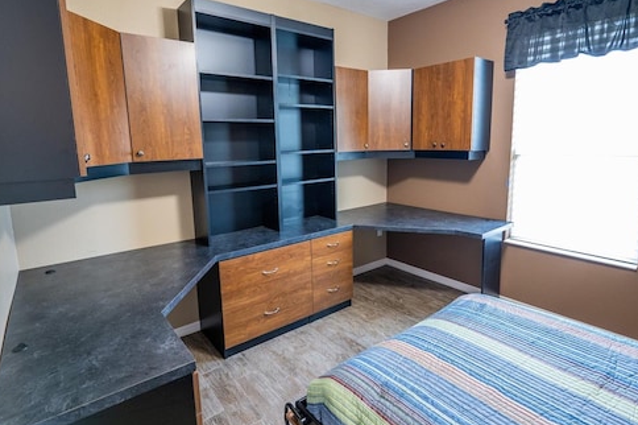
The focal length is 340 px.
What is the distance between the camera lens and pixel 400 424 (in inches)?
46.4

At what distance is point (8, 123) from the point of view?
118cm

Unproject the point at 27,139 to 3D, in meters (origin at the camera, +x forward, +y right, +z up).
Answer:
(1.22, -1.01, 0.26)

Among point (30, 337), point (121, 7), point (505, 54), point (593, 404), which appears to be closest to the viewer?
point (593, 404)

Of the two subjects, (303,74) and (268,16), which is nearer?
(268,16)

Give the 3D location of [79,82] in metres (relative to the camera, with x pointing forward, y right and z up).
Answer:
(1.66, -1.15, 0.63)

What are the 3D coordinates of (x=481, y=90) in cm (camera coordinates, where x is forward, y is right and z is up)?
(284, 140, 105)

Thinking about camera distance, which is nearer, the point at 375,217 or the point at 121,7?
the point at 121,7

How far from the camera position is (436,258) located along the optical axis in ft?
11.9

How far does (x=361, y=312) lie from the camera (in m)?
3.09

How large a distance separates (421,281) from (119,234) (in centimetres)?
285

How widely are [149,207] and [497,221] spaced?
2859mm

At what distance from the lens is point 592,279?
2521 millimetres

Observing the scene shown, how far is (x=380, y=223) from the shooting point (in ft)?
9.95

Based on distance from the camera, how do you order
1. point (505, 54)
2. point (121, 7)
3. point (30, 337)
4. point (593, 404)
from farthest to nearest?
point (505, 54) > point (121, 7) > point (30, 337) > point (593, 404)

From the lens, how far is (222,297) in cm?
236

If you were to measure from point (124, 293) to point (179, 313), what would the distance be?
1.00 meters

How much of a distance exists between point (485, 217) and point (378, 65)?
6.47 ft

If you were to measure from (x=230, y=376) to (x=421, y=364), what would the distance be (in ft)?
4.64

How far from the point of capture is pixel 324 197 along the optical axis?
3223 millimetres

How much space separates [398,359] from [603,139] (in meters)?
2.28

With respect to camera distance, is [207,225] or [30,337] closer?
[30,337]

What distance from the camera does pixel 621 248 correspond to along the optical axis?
240 centimetres
